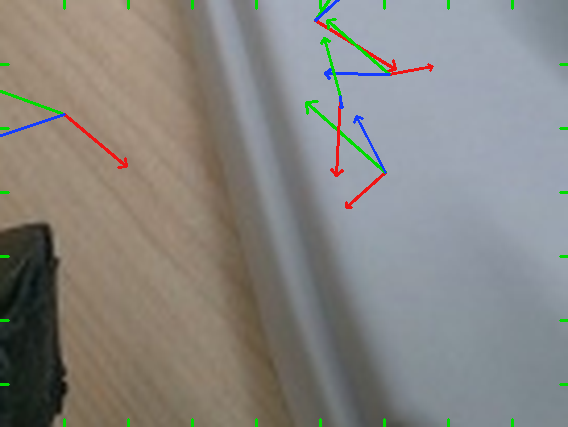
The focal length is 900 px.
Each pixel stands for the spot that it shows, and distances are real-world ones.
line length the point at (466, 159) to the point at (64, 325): 7.4cm
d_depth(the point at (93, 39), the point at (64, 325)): 2.4cm
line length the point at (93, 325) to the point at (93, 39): 5.9cm
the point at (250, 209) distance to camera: 15.9cm
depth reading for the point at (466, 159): 15.2cm
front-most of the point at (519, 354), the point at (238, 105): The point at (519, 354)
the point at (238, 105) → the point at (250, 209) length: 1.9cm
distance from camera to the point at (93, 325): 15.5cm
